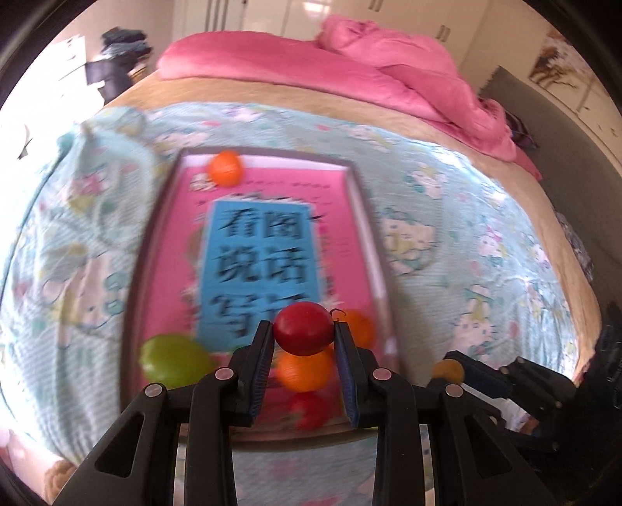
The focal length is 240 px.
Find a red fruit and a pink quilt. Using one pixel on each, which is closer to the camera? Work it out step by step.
Red fruit: pixel (304, 329), depth ≈ 11.1 cm
Pink quilt: pixel (369, 66), depth ≈ 57.9 cm
Compare the depths: 11.1 < 57.9
Closer: red fruit
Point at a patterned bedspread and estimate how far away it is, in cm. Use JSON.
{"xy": [467, 234], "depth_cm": 33.8}
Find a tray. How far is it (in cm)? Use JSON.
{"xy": [360, 203], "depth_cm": 27.3}
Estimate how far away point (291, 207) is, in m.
0.264
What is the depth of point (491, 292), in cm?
28.5
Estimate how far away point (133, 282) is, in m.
0.158
